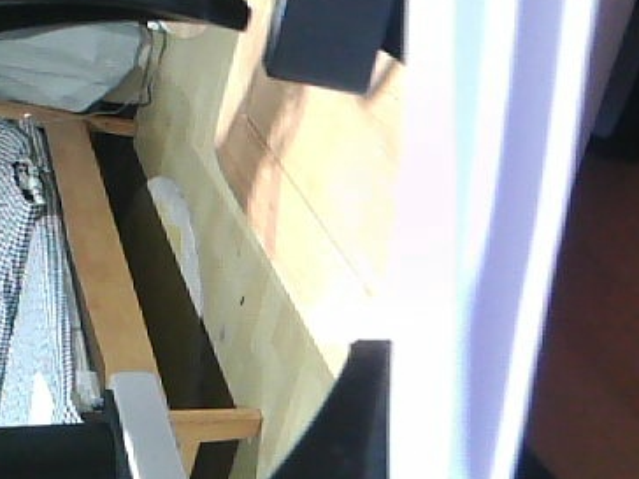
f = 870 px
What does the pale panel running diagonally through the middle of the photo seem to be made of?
It seems to be made of light-coloured wood.
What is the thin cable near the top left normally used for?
A cable is normally used to carry power or signals to a device.
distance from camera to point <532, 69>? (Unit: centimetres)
6.2 cm
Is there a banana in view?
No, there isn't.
